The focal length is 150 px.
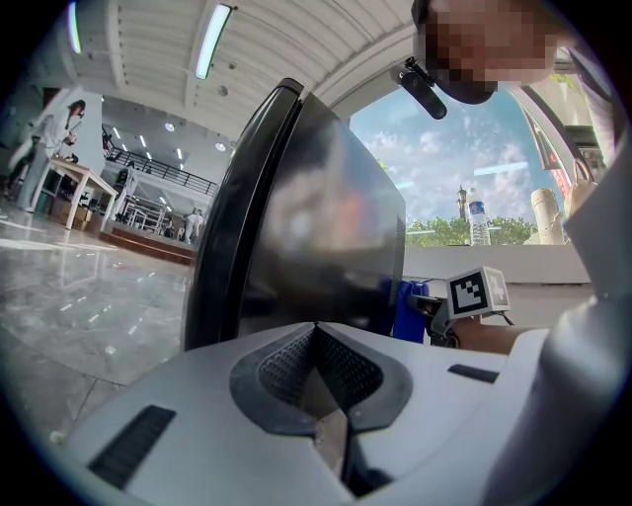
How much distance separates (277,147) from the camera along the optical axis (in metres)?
0.129

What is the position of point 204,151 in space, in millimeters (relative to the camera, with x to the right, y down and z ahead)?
(-5538, -5029, 5760)

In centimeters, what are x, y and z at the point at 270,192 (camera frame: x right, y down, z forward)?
(-3.8, -5.0, 12.1)

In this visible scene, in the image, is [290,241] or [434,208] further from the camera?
[434,208]

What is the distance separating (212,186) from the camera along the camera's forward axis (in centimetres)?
732.9

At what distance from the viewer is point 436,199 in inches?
30.88

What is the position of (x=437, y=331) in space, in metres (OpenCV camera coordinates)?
(0.195, 0.128, 0.178)

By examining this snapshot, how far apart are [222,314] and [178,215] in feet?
33.399

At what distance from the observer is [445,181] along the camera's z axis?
74.6 cm

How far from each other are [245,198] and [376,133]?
1.720 meters

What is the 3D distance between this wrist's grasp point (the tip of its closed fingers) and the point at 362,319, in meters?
0.134

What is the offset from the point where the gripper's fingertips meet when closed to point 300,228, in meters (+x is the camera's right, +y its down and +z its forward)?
(-0.021, -0.074, 0.032)

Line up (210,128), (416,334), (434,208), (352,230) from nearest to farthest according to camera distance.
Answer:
(352,230)
(416,334)
(434,208)
(210,128)

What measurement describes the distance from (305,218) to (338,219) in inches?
1.90

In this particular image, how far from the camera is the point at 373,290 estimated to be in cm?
23.0

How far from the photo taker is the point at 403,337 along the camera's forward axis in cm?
26.3

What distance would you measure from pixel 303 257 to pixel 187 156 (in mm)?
9643

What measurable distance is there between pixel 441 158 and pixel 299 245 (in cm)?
129.2

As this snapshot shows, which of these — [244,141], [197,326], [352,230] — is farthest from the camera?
[352,230]

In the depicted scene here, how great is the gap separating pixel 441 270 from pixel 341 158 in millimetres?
406

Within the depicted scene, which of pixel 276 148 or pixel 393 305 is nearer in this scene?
pixel 276 148

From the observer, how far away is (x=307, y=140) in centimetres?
14.7

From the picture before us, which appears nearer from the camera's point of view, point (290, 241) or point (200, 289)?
point (200, 289)

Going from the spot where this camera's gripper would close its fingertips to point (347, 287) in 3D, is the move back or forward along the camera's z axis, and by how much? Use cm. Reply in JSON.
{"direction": "forward", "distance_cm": 7.6}

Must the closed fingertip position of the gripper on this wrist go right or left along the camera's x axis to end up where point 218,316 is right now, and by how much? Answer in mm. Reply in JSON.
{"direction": "left", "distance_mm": 80}

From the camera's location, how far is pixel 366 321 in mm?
220

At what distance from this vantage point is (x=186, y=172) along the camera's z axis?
6.042m
